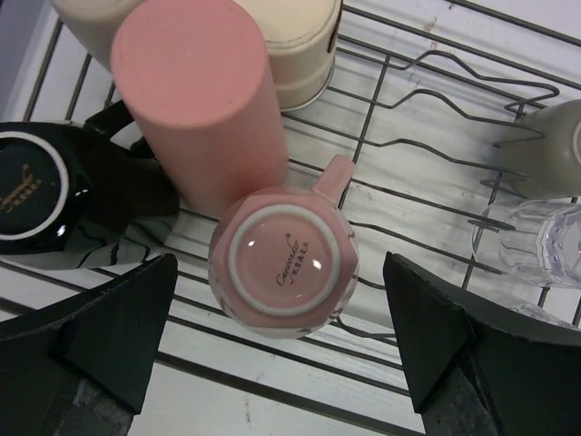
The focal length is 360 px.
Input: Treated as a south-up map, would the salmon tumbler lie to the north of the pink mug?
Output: no
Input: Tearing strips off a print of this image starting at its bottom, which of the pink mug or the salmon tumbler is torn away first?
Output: the pink mug
